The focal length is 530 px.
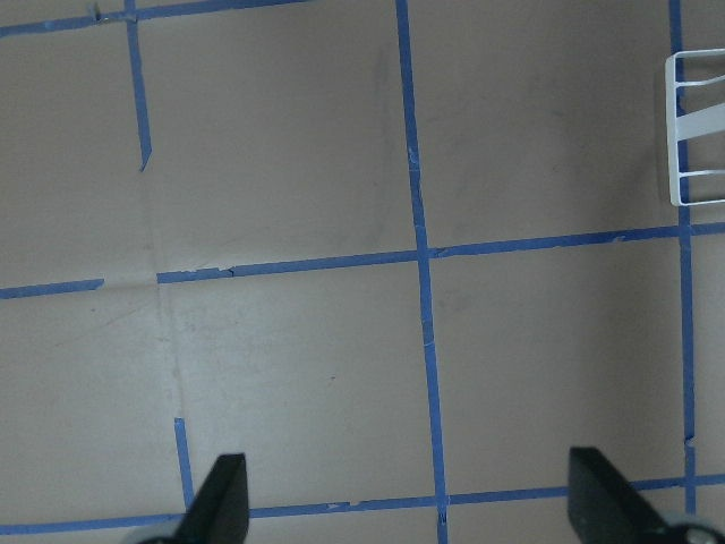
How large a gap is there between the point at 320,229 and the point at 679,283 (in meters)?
0.335

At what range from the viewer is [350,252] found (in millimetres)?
491

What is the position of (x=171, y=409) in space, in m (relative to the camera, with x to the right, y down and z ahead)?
(-0.188, 0.134, 0.512)

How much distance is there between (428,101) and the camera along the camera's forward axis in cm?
47.4

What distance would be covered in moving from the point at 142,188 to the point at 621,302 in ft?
1.499

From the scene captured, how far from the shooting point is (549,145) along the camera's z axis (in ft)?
1.559

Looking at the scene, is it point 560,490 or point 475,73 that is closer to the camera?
point 475,73

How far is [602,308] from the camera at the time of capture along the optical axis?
1.604ft

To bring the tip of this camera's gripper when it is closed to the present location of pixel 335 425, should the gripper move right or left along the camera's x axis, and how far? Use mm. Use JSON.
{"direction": "left", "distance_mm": 40}

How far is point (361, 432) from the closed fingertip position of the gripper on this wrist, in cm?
36.2

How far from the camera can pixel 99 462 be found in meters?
0.520

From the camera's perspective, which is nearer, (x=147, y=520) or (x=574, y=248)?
(x=574, y=248)

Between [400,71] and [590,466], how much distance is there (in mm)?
411

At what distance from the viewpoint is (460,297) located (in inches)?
19.37

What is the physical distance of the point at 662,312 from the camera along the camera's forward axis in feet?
1.599

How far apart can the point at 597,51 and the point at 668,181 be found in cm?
13.3

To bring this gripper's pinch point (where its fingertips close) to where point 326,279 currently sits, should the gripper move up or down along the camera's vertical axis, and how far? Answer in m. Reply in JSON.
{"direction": "up", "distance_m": 0.051}

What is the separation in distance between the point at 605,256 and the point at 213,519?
1.487 feet

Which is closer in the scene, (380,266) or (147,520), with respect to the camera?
(380,266)

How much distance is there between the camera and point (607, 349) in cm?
49.3

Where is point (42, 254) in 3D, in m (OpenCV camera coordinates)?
(-0.306, -0.017, 0.500)

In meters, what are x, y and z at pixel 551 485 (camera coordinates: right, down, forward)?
(0.180, 0.206, 0.508)

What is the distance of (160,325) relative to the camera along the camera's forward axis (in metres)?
0.504

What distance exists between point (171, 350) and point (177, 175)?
16.7 centimetres

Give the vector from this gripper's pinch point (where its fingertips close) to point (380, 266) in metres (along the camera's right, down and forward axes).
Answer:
(0.002, -0.062, 0.331)
